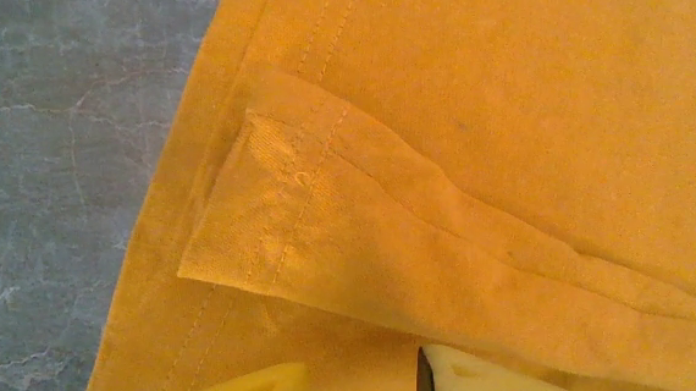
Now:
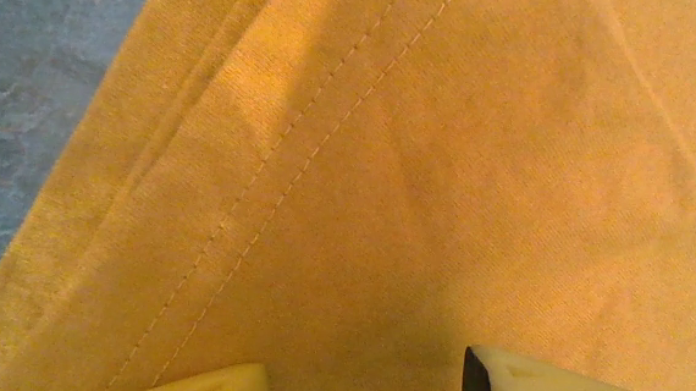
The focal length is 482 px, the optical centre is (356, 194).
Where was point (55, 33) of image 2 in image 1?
[69, 313]
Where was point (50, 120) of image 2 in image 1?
[70, 364]
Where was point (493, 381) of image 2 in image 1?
on the gripper
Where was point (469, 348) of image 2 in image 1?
on the gripper
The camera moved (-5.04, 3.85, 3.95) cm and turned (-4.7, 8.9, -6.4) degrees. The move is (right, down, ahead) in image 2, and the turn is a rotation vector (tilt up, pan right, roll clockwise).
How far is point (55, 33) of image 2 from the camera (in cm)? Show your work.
Match in image 1: (69, 313)
Lens distortion: small
Corrected for the turn = (69, 313) rotated by (4.7, -8.9, 6.4) degrees = (-49, 243)
Shift in y = 243 - 33 = 210 px
Pixels from centre = 243 - 194 = 49 px
Depth = (focal length · move down - pixels from centre · move ahead) / shift = (482 · 3.85 - 49 · 3.95) / 210 = (1855.7 - 193.55) / 210 = 1662.15 / 210 = 7.9 cm
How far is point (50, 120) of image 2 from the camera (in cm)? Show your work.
Match in image 1: (70, 364)
Lens distortion: small
Corrected for the turn = (70, 364) rotated by (4.7, -8.9, 6.4) degrees = (-51, 298)
Shift in y = 298 - 120 = 178 px
Pixels from centre = 298 - 194 = 104 px
Depth = (focal length · move down - pixels from centre · move ahead) / shift = (482 · 3.85 - 104 · 3.95) / 178 = (1855.7 - 410.8) / 178 = 1444.9 / 178 = 8.1 cm
